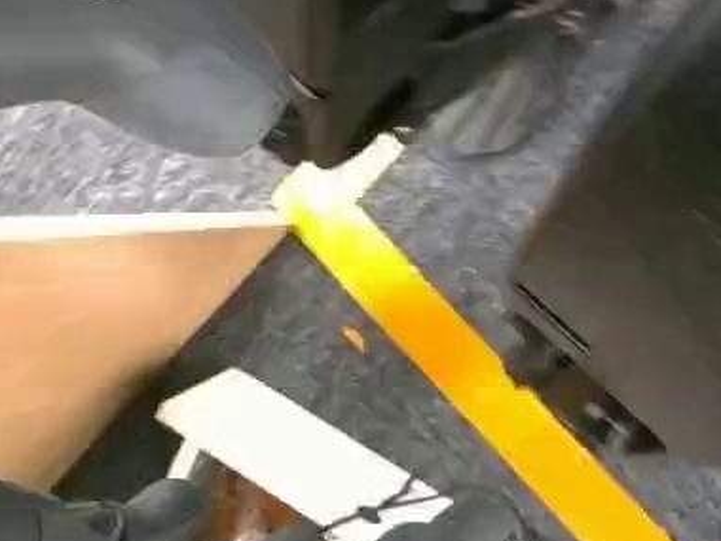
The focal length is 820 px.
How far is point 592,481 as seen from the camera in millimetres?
559

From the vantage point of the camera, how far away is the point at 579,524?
1.835 ft

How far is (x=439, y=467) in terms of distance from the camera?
23.00 inches

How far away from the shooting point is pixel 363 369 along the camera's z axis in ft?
1.973
